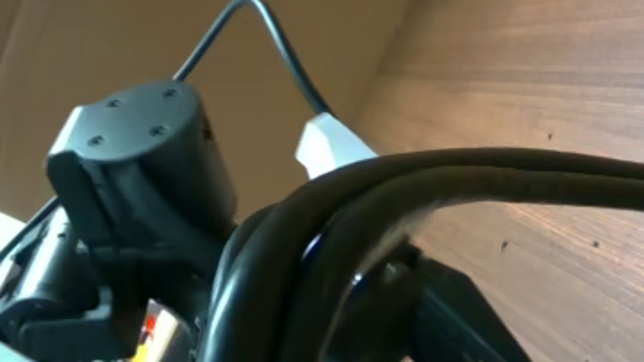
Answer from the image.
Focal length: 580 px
With the spot at (345, 329) set to zero depth, the spot at (561, 31) sits at 423 mm.
From where the picture was taken, the spot at (40, 346) is about 273 mm away.
The spot at (218, 204) sits 245 mm from the camera.
